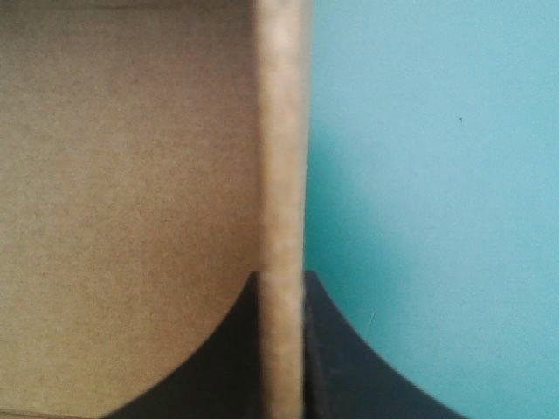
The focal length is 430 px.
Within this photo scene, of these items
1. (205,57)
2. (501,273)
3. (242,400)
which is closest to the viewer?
(242,400)

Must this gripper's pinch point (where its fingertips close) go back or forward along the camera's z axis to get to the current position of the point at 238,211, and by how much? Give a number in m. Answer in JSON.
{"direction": "forward", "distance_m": 0.028}

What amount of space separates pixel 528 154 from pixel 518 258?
59 millimetres

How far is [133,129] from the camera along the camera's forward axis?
147 millimetres

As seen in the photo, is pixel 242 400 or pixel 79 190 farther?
pixel 79 190

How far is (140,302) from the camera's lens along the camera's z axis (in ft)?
0.52

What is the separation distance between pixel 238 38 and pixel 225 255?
74mm

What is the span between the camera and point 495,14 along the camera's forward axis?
25.2 cm

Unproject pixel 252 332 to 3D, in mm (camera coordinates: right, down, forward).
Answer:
(-5, 29, 87)

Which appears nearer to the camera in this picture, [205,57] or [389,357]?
[205,57]

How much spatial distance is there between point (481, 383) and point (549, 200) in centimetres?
10.9

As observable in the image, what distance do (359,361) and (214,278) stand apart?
8.8cm

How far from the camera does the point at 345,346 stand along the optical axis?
3.21 inches

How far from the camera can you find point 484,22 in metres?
0.25

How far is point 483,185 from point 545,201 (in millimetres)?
34

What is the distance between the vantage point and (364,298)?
253mm

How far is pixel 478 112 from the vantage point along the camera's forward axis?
25.0 cm

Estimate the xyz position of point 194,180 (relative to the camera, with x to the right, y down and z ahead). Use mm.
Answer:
(-29, -3, 150)

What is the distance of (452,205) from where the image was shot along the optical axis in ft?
0.82

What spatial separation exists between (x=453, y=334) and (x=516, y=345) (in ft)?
0.11

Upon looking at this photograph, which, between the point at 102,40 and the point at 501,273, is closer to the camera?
the point at 102,40

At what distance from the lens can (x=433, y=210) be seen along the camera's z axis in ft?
0.82

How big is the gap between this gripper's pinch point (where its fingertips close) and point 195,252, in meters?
0.05

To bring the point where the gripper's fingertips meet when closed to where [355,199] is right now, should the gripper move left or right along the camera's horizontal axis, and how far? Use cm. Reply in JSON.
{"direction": "right", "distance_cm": 4.5}

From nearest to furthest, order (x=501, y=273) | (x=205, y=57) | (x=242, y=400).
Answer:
(x=242, y=400) < (x=205, y=57) < (x=501, y=273)

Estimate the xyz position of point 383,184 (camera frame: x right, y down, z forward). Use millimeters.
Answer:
(61, -3, 255)

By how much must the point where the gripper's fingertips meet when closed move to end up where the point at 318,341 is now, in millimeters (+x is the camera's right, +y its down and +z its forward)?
(6, -3, -39)
